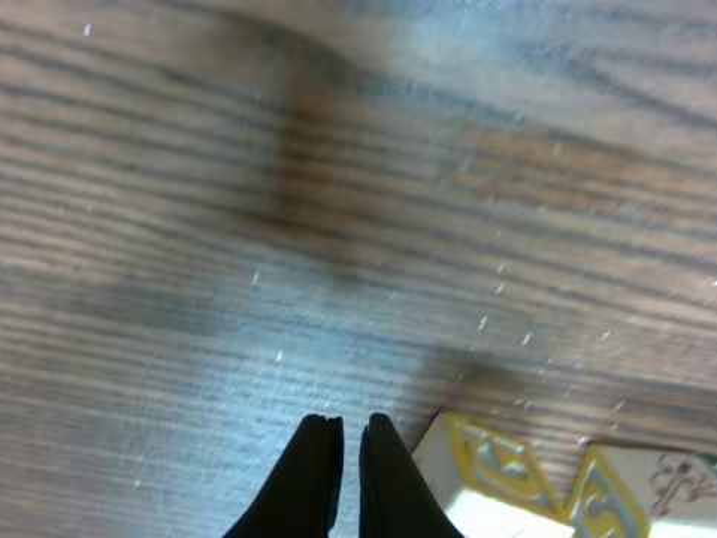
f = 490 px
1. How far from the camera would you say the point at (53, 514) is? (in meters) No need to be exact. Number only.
0.14
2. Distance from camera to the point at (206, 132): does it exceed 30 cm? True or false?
false
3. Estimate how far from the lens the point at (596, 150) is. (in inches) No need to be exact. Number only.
4
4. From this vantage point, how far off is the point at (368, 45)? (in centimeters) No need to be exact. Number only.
10
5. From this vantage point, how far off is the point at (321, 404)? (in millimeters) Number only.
134
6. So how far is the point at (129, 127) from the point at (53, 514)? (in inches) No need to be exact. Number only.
5
